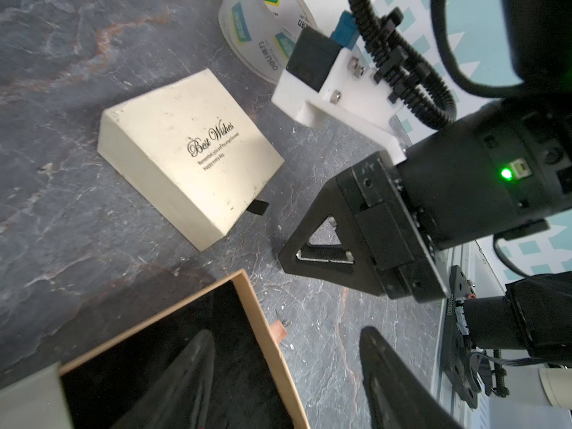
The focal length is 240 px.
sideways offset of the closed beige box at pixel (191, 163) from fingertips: left: 5.1 cm
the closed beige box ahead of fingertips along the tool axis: 6.4 cm
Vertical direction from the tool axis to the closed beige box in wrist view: up
